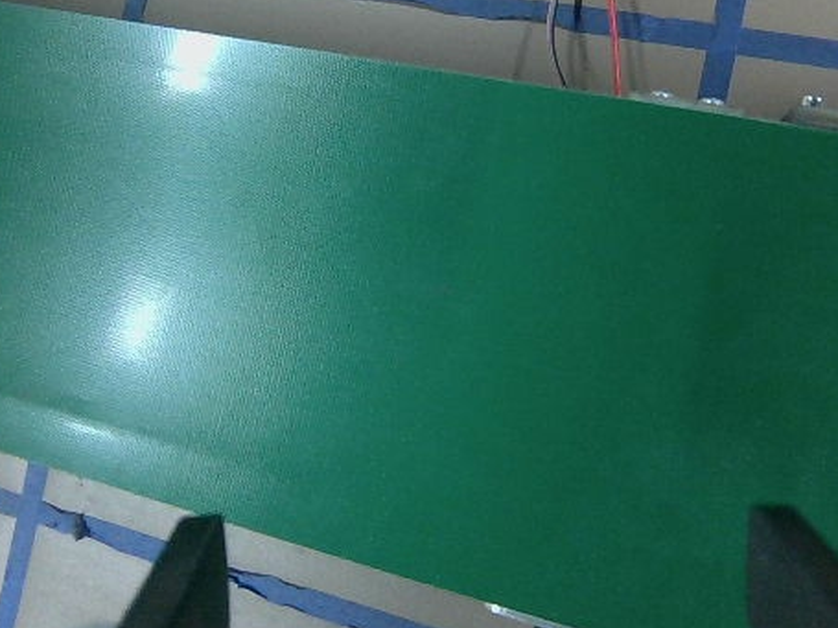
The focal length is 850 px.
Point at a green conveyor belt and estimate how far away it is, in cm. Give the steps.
Pixel: (485, 339)
Edges: (368, 563), (444, 74)
Span in the image = √((444 − 368)² + (563 − 74)²) = 495 px
Real span ≈ 14.6 cm
Depth = focal length × real span ÷ span in the image = 850 × 14.6 ÷ 495 = 25.1 cm
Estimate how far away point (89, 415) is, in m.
0.273
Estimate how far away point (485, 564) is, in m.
0.242
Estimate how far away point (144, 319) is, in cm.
27.2
